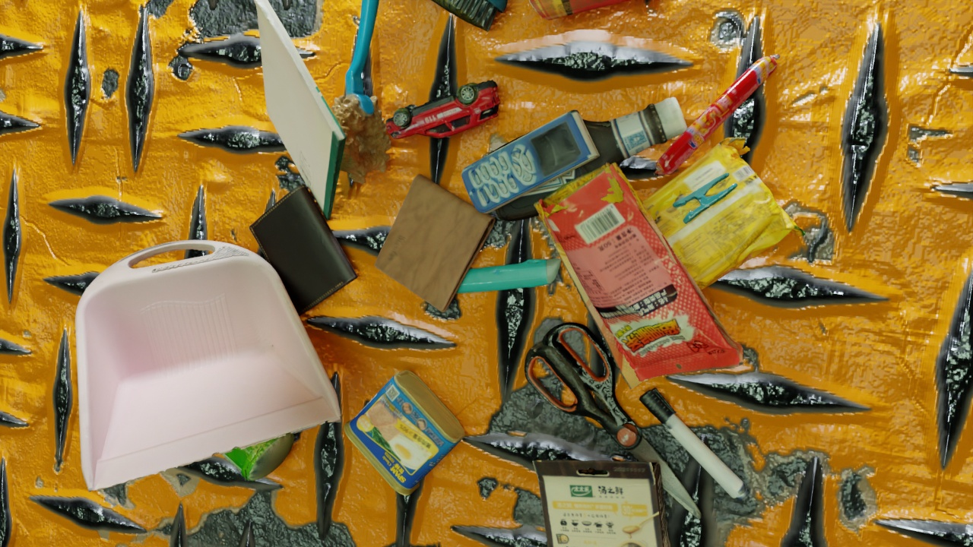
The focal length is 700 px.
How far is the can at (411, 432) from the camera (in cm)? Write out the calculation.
Edge pixels: (371, 464), (438, 398)
True size parallel to the image plane ≈ 10.0 cm
Apparent size = √((438 - 371)² + (464 - 398)²) = 94 px
Distance = focal length · true size / apparent size = 700 · 10.0 / 94 = 74.5 cm
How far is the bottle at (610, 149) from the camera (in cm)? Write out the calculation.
Edge pixels: (493, 212), (680, 106)
True size parallel to the image plane ≈ 20.7 cm
Apparent size = √((680 - 493)² + (212 - 106)²) = 215 px
Distance = focal length · true size / apparent size = 700 · 20.7 / 215 = 67.4 cm
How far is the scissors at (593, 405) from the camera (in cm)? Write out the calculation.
Edge pixels: (532, 347), (699, 516)
True size parallel to the image plane ≈ 23.2 cm
Apparent size = √((699 - 532)² + (516 - 347)²) = 238 px
Distance = focal length · true size / apparent size = 700 · 23.2 / 238 = 68.2 cm
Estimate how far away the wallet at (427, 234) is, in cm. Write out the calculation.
Edge pixels: (456, 196), (406, 288)
True size parallel to the image plane ≈ 11.0 cm
Apparent size = √((456 - 406)² + (288 - 196)²) = 105 px
Distance = focal length · true size / apparent size = 700 · 11.0 / 105 = 73.3 cm
